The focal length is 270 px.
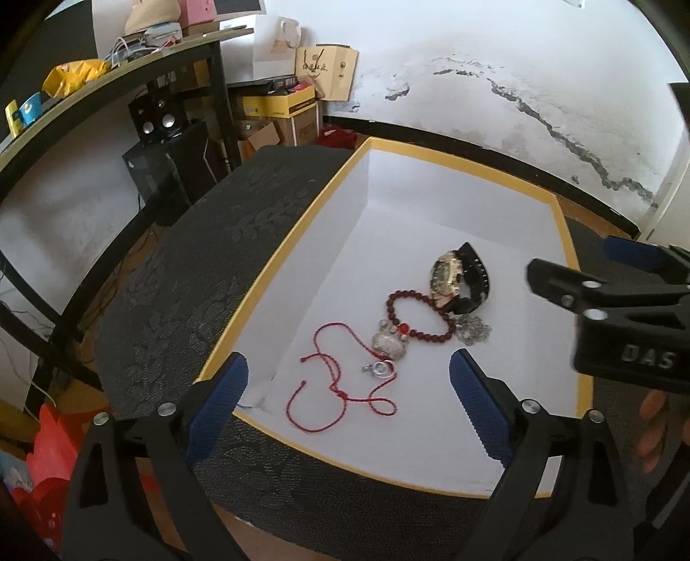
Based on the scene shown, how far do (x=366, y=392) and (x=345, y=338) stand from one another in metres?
0.056

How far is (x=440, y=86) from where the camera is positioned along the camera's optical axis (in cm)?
108.9

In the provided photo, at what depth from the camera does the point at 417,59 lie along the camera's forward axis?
3.302 ft

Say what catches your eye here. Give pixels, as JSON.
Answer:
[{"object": "red cord necklace", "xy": [341, 380]}]

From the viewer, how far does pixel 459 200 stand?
0.297 meters

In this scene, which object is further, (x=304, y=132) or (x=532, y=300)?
(x=304, y=132)

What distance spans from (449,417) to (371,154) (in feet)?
0.975

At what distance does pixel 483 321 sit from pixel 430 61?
1.440 meters

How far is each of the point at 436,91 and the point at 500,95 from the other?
367mm

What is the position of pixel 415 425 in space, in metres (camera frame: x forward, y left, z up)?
(0.198, -0.060, -0.126)

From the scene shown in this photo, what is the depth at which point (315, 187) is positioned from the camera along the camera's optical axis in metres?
0.400

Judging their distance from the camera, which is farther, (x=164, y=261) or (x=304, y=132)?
(x=304, y=132)

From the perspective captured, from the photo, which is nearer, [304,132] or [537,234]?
[537,234]

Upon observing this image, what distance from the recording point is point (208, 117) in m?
0.804

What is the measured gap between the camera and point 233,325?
5.60 inches

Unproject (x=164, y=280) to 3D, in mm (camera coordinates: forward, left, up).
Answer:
(291, 239, -1)

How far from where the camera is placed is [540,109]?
0.922 m

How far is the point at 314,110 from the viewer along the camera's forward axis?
1188mm
